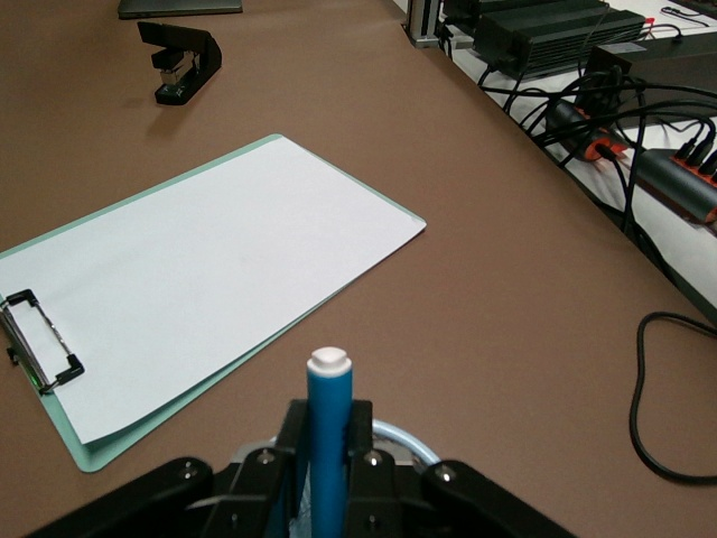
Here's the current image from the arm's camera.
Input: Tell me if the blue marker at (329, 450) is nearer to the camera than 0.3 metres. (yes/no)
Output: Yes.
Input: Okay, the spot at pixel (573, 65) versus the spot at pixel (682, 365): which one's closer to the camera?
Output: The spot at pixel (682, 365).
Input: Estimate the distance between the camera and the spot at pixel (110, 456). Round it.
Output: 0.25 metres.
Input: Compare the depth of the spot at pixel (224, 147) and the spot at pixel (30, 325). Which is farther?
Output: The spot at pixel (224, 147).
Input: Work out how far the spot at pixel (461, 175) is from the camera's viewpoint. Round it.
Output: 0.45 metres.
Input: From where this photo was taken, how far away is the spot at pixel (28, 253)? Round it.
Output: 0.35 metres.
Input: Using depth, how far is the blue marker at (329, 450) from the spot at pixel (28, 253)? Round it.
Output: 0.34 metres.
